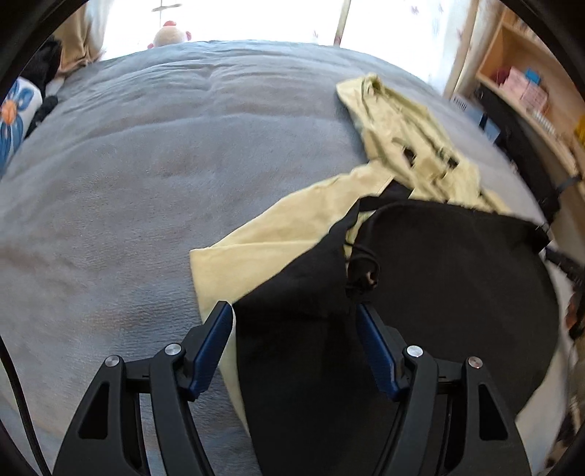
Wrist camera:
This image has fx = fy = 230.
<question>Quick one: point (242, 243) or point (240, 136), which is farther out from the camera? Tell me briefly.</question>
<answer>Point (240, 136) is farther.</answer>
<question>Distance, point (457, 312) to point (326, 156)? Tell me briefly.</question>
<answer>~203 mm</answer>
<question>How far is point (326, 156) from where the picture was taken? Tell me briefly.</question>
<answer>It's about 230 mm away.</answer>
<question>As seen in the photo, which lies farther from the camera: point (215, 180) or point (457, 312)? Tell me briefly.</question>
<answer>The farther one is point (215, 180).</answer>
